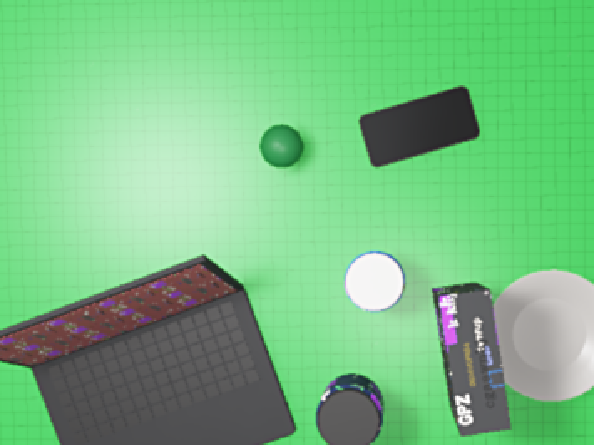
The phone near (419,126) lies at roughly 1.24 m from the camera.
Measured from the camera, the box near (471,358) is 1.04 m away.
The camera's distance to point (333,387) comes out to 1.16 m.
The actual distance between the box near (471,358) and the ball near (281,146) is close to 0.37 m.
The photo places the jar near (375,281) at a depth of 1.15 m.
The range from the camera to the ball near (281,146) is 1.21 m.
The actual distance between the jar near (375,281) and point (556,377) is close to 0.29 m.
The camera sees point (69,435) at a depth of 1.28 m.
